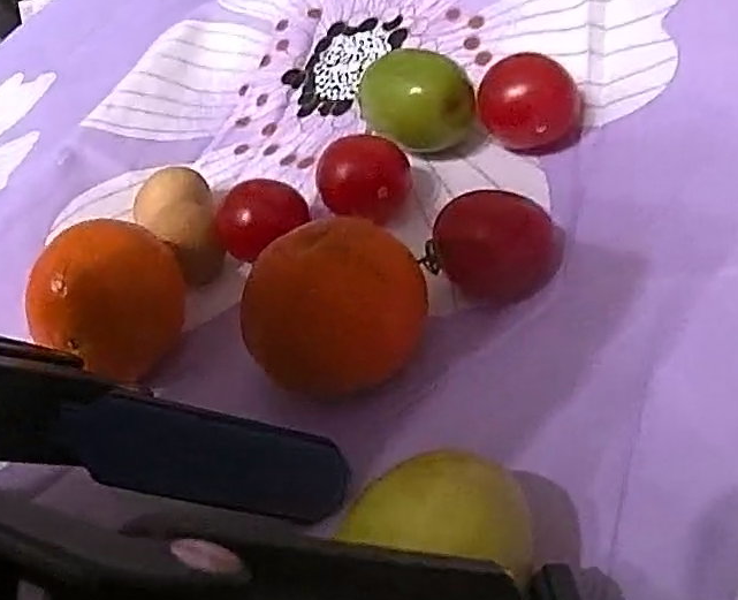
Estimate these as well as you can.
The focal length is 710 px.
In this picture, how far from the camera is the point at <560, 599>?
94 millimeters
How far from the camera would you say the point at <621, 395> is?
137 millimeters
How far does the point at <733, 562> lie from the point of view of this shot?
100 millimeters
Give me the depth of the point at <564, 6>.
231 millimeters
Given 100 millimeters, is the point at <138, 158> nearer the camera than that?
no
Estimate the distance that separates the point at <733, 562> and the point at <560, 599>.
33 millimeters
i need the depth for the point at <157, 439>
132 millimeters
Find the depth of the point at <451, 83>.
210 millimeters
